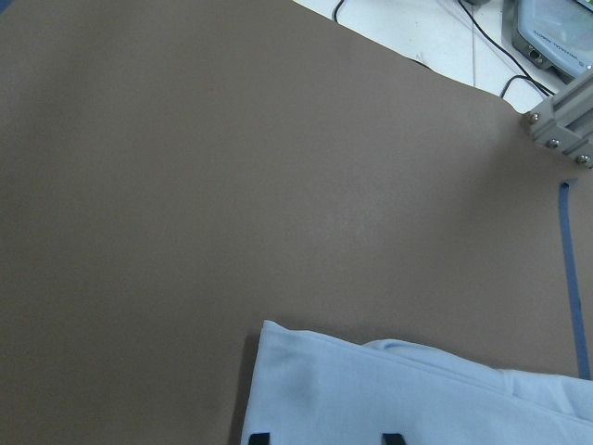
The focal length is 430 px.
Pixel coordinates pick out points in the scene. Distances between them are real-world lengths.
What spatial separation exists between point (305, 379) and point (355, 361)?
30 mm

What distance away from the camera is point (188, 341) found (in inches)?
7.71

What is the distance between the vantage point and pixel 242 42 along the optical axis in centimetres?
28.8

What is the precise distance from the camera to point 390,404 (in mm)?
217

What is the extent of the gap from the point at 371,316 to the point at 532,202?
0.591 feet

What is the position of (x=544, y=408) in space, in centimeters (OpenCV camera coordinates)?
(14.5, 10.7, 25.1)

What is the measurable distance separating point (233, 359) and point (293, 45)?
0.217 meters

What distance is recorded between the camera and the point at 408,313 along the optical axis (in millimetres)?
245

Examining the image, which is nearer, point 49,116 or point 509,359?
point 49,116

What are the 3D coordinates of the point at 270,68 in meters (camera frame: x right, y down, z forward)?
(-0.018, -0.104, 0.287)

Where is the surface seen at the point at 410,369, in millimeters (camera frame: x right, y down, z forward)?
(60, 77, 229)

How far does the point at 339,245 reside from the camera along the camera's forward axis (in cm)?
24.8

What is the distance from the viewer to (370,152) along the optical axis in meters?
0.288

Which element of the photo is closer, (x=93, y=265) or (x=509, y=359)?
(x=93, y=265)

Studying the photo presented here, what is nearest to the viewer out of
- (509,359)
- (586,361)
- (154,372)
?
(154,372)

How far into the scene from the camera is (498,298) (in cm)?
27.5

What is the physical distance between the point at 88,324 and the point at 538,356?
0.257 meters

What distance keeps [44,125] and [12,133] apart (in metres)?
0.015

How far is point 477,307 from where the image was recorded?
0.266 metres

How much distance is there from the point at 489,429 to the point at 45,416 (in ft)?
0.705

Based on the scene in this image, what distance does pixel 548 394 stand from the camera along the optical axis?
10.12 inches

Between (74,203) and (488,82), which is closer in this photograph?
(74,203)

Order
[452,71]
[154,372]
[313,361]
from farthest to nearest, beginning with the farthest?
[452,71], [313,361], [154,372]
